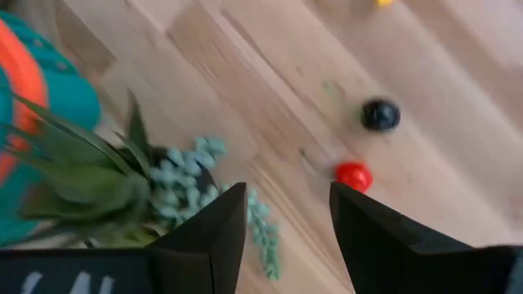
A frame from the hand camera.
up-down alignment to the dark berry, tool frame ... Up by 1.6 centimeters
jaw tips to the red ball forward along the gripper's pointing direction ... 7.0 centimeters
the dark berry L-R distance from jaws ... Right by 6.2 centimeters
fingertip approach distance the dark berry ... 6.8 centimeters
